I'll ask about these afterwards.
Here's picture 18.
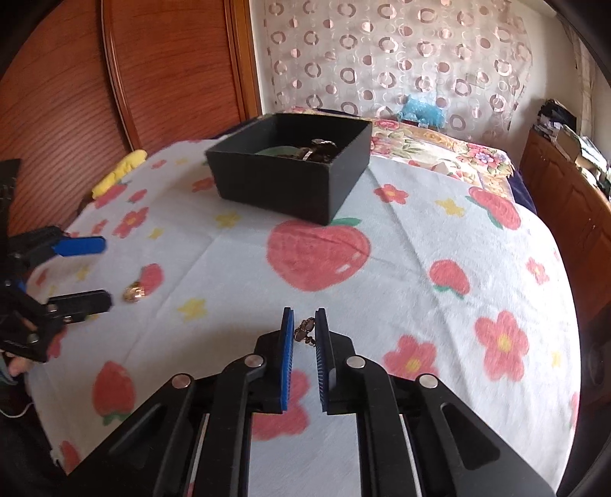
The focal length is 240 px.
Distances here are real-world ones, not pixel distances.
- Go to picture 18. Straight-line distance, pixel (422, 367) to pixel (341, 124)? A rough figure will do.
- 25 centimetres.
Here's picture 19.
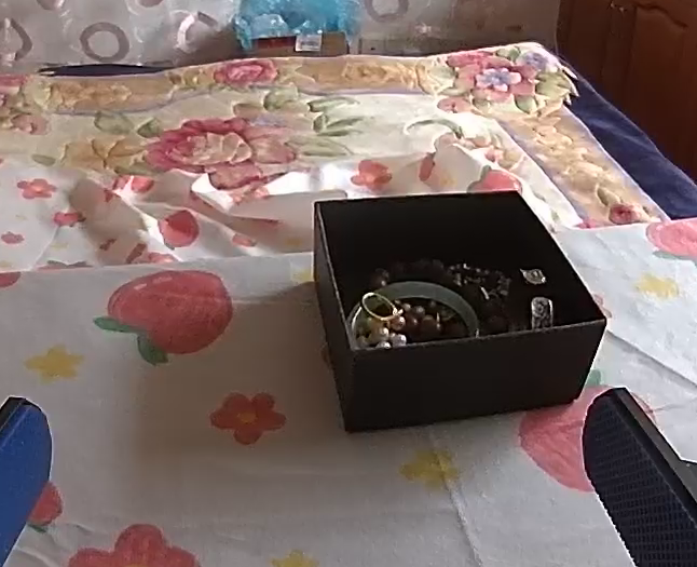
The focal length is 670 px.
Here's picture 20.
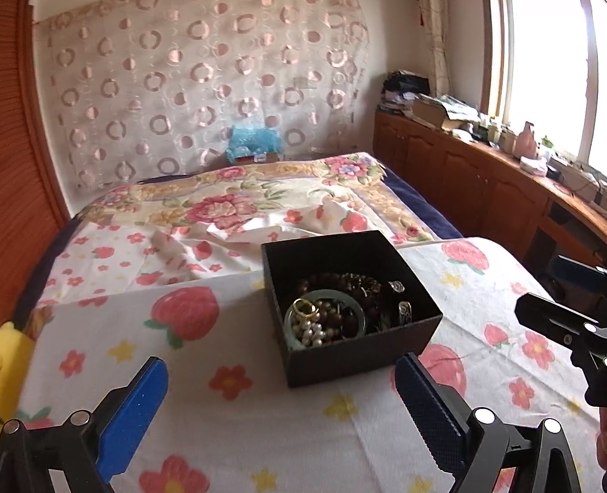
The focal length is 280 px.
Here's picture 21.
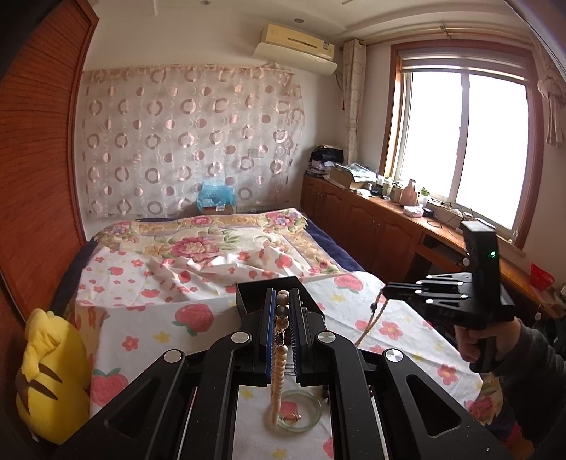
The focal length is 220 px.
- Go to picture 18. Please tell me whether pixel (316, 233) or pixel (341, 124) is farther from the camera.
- Pixel (341, 124).
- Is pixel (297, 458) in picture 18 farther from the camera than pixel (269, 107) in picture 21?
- No.
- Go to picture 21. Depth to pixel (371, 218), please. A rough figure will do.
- 162 centimetres.
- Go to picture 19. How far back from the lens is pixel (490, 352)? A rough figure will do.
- 30 centimetres.
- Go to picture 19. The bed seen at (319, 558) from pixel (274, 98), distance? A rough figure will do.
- 117 centimetres.
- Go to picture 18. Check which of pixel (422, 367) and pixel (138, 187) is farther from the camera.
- Pixel (138, 187).
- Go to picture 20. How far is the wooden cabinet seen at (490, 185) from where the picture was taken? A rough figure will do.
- 122 centimetres.
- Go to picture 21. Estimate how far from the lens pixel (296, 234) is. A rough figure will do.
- 144 centimetres.
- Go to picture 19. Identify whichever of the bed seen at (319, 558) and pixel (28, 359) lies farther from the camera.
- Pixel (28, 359).
